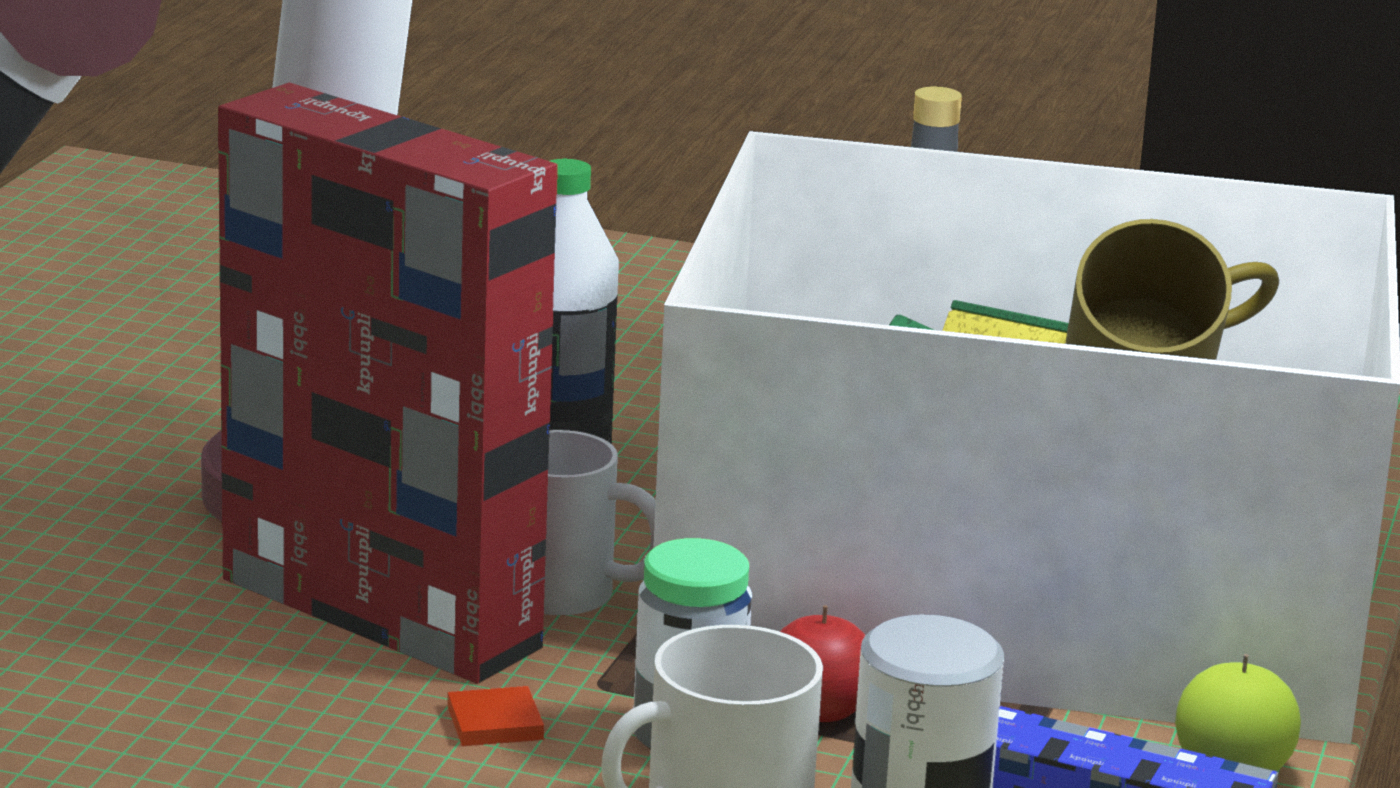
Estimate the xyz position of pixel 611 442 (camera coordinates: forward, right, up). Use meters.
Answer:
(2.219, -0.057, -0.031)

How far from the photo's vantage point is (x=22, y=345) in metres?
2.371

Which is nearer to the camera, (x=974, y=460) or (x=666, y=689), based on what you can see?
(x=666, y=689)

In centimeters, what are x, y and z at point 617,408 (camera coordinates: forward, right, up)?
(231.9, -5.5, -1.0)

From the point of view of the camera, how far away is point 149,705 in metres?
1.918

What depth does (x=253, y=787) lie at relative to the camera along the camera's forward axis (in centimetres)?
184.1

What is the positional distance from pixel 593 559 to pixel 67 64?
1.382ft

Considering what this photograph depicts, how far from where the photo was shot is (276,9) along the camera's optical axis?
5.966 meters

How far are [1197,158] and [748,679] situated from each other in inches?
120.71

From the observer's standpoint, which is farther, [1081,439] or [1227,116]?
[1227,116]

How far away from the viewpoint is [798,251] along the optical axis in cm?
219.9

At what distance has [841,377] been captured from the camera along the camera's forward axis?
1.905 meters

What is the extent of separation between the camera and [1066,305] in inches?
85.92

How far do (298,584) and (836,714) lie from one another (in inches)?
13.16

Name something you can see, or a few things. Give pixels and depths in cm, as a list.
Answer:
- mug (1160, 291): 200.5 cm
- tile (495, 716): 190.5 cm

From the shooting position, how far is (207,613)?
6.632 feet

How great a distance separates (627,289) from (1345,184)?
2440 millimetres

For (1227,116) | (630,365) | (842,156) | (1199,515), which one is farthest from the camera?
(1227,116)
